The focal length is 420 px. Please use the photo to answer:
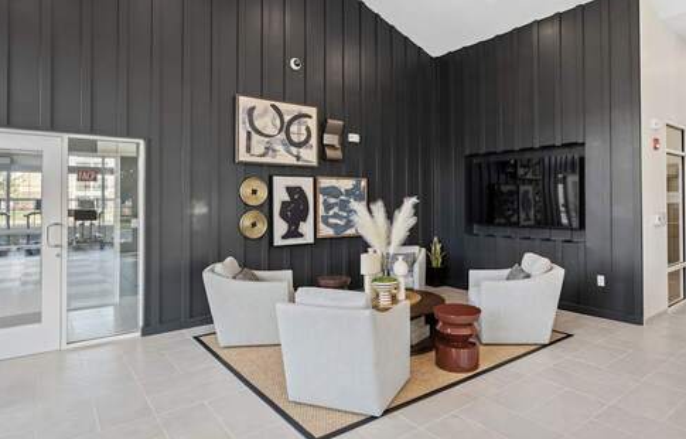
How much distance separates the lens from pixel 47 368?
12.2 ft

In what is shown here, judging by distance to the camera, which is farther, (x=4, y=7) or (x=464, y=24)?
(x=464, y=24)

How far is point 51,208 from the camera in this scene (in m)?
4.08

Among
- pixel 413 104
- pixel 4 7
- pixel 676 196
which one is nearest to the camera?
pixel 4 7

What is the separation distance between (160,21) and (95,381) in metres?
3.54

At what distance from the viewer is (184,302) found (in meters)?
4.79

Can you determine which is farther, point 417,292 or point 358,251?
point 358,251

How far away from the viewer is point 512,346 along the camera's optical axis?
4047 millimetres

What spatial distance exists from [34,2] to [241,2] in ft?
6.68

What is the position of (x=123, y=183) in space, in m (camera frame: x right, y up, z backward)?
(-2.29, 0.39, -4.47)

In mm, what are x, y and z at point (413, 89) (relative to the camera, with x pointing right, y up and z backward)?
(1156, 2116, -6681)

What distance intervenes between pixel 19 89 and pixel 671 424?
5682mm

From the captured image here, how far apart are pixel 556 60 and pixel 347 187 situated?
10.6 ft

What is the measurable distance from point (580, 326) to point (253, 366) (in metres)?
3.54

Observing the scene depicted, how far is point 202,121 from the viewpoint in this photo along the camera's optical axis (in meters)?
4.78

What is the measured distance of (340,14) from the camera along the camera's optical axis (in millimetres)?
5775

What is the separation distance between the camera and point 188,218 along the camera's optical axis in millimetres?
4750

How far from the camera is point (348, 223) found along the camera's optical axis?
5.95 metres

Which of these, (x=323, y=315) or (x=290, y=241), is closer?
(x=323, y=315)

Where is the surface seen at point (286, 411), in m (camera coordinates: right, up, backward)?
(-0.37, -1.27, -2.90)

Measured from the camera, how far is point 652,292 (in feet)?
15.9

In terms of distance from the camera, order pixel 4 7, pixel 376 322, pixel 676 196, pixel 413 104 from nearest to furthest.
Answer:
pixel 376 322 < pixel 4 7 < pixel 676 196 < pixel 413 104

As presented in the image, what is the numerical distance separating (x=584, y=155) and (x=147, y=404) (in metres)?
5.27
